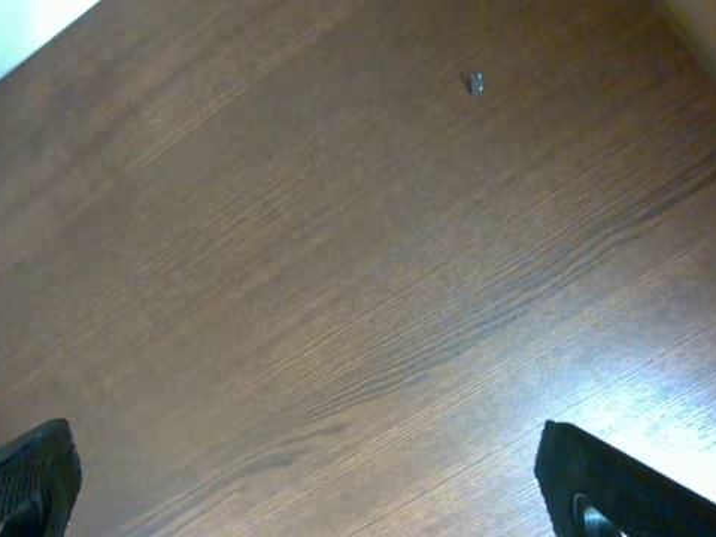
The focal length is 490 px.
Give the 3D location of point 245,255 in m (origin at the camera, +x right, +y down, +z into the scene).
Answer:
(-0.093, -0.010, 0.391)

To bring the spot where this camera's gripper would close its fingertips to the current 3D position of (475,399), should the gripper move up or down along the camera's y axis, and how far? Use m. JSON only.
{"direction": "down", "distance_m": 0.066}

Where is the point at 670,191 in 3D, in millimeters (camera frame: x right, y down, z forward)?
(230, -57, 379)

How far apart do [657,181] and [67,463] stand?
41.6 cm

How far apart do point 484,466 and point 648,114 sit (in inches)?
11.53

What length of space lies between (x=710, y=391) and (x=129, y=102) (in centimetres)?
50.9

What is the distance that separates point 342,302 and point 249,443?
138 mm

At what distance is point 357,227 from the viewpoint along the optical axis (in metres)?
0.39

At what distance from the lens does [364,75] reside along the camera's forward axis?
1.282ft

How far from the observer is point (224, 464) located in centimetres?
38.8

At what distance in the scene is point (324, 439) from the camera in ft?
1.26

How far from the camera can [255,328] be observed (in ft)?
1.28

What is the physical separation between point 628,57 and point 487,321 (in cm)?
22.6

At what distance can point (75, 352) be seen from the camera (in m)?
0.40

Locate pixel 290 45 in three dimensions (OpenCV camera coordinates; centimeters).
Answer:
(-5.6, -18.4, 39.4)

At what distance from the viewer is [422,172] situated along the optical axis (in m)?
0.39

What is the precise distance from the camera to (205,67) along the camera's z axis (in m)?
0.40

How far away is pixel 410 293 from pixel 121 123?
0.28 m

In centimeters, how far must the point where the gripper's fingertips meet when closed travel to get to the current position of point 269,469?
32.5

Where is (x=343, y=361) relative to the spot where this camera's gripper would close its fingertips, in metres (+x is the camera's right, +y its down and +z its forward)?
(-0.003, 0.040, 0.291)

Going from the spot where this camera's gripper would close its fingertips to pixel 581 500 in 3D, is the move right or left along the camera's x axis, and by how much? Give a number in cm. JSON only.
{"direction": "right", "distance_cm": 4.7}

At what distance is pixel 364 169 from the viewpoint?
0.39 m
